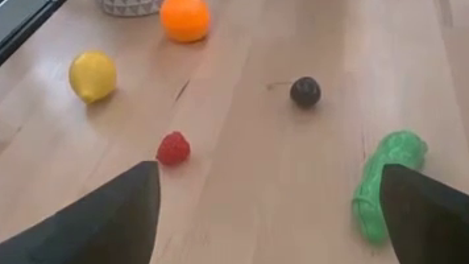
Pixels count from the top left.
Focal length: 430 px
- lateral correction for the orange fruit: left
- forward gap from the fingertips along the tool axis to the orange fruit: 35.8 cm
